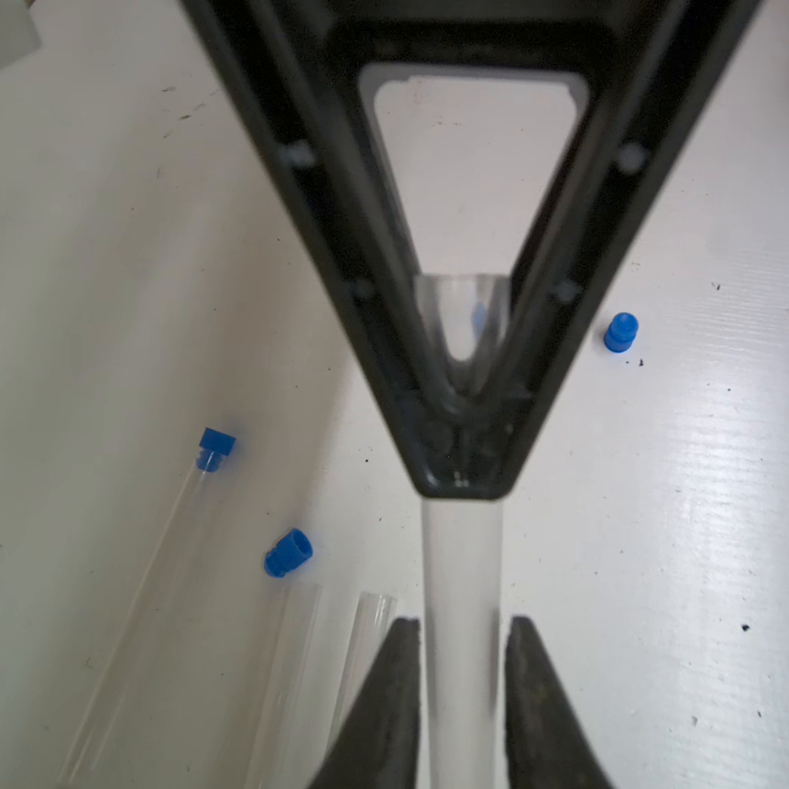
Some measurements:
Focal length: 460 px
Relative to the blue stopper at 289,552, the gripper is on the right.
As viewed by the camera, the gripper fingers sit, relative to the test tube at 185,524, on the right.
